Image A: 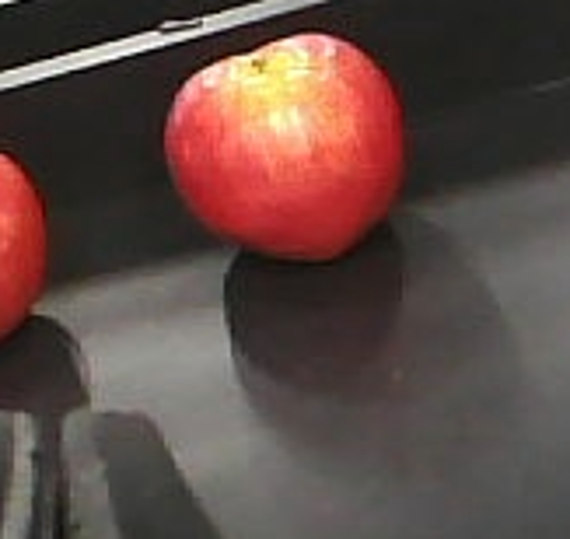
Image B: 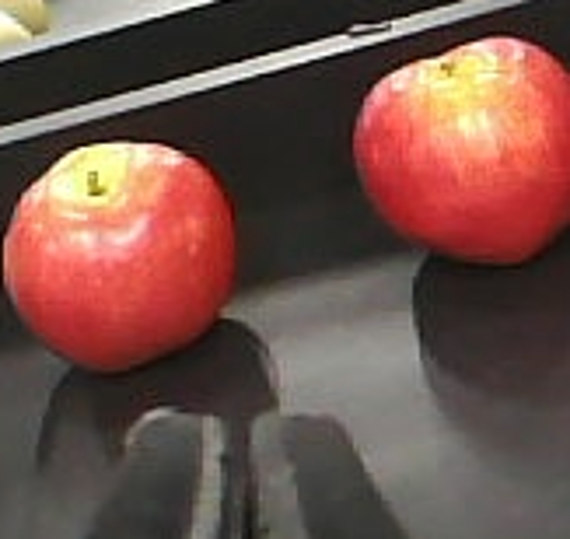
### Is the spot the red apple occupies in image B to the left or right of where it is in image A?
right

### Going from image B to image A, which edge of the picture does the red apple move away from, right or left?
right

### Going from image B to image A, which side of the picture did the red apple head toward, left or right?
left

